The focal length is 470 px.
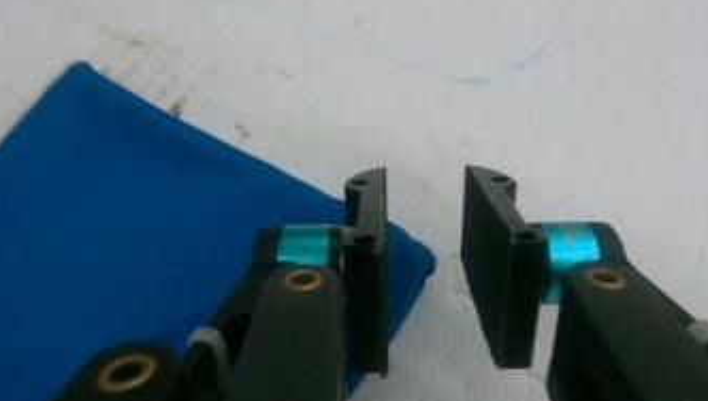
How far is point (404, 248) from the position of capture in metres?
0.125

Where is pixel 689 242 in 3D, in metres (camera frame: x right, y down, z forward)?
(0.102, 0.013, 0.134)

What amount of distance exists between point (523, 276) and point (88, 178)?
6.42 inches

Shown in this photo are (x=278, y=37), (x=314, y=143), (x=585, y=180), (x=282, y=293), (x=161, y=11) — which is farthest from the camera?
(x=161, y=11)

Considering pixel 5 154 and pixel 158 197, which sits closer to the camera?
pixel 158 197

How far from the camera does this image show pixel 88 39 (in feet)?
0.723

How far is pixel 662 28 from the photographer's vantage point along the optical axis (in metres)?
0.174

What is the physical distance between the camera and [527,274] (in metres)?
0.080

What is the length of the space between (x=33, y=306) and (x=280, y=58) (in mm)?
126

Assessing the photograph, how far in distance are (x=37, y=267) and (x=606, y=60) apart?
21.7 centimetres

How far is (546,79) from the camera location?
170mm

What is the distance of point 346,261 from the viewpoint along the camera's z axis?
8.0cm

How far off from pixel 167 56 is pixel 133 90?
2.1 centimetres

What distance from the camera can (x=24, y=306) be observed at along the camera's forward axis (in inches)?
6.13

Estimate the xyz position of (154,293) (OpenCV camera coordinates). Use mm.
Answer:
(-63, 30, 150)

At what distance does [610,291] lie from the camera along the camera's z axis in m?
0.066

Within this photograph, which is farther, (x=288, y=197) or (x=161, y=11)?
(x=161, y=11)

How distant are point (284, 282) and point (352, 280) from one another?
0.014 metres

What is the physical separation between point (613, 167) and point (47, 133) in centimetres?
21.4

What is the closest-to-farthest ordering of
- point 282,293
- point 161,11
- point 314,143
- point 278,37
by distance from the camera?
point 282,293, point 314,143, point 278,37, point 161,11

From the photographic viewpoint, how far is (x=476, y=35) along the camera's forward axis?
18.6cm

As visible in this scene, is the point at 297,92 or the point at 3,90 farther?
the point at 3,90

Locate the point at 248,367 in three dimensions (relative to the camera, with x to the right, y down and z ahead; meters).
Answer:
(-0.012, 0.020, 0.055)
